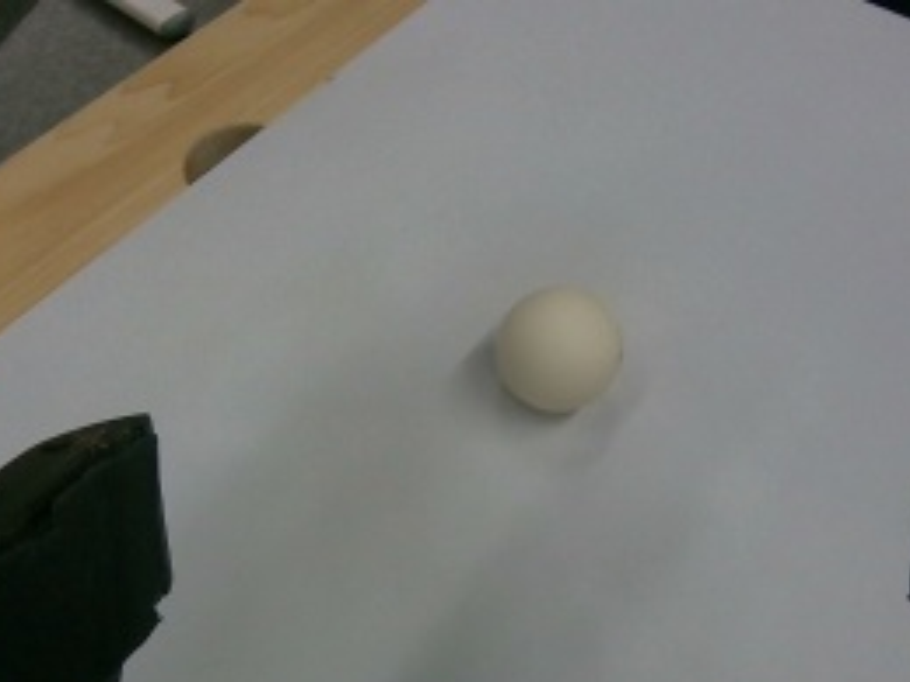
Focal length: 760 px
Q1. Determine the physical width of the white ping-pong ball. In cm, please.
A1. 3.9 cm.

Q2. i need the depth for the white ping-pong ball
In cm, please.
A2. 23.0 cm.

